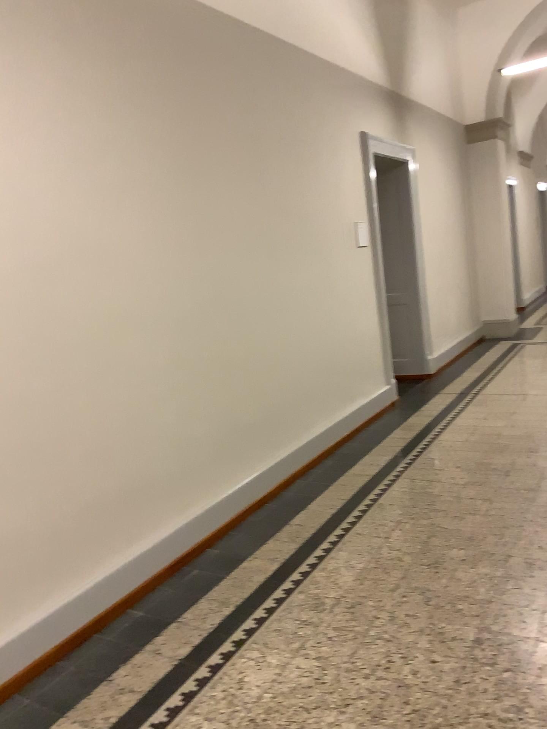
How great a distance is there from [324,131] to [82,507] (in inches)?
135

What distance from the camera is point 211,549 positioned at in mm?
3227

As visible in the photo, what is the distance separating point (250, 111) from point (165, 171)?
3.30ft

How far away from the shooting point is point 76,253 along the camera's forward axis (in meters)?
2.64

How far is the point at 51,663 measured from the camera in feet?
7.81

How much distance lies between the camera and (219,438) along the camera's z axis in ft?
11.4

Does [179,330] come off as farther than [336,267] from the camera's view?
No

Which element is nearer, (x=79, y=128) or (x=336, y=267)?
(x=79, y=128)

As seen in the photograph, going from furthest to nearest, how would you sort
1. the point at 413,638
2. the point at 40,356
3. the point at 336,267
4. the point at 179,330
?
the point at 336,267
the point at 179,330
the point at 40,356
the point at 413,638

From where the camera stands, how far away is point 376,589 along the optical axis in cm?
268

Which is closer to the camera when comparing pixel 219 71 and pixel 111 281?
pixel 111 281

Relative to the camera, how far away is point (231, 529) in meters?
3.45

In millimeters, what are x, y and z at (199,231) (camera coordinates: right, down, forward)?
(-406, -702, 3371)

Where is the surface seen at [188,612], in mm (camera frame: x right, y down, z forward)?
(-370, 1125, 2658)

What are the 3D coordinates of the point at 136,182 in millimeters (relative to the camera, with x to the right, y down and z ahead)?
(-665, -856, 2969)

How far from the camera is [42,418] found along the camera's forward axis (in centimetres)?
247

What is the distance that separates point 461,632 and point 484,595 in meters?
0.28

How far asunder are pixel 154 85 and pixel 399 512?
2645 millimetres

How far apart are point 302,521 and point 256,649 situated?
3.78 ft

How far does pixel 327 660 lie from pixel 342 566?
687mm

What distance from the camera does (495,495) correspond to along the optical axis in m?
3.47

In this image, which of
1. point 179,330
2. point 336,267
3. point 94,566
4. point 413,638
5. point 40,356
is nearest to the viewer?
point 413,638

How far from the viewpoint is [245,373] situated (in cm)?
372
